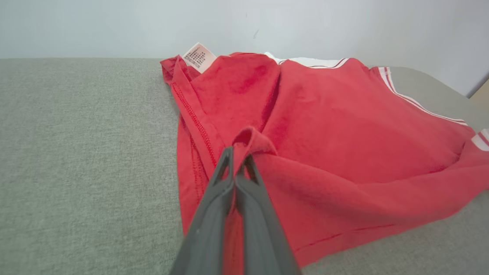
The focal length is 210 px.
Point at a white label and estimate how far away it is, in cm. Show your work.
Pixel: (199, 57)
Edge pixels: (189, 50), (209, 66)
Size in pixels = sqrt((209 - 189)**2 + (66 - 50)**2) = 26 px
Real size ~ 2.7 cm
Depth = focal length * real size / size in pixels = 210 * 2.7 / 26 = 21.8 cm
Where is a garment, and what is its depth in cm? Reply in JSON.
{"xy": [374, 165], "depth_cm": 22.1}
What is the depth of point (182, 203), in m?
0.15
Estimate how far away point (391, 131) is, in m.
0.26
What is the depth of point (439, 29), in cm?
66.3
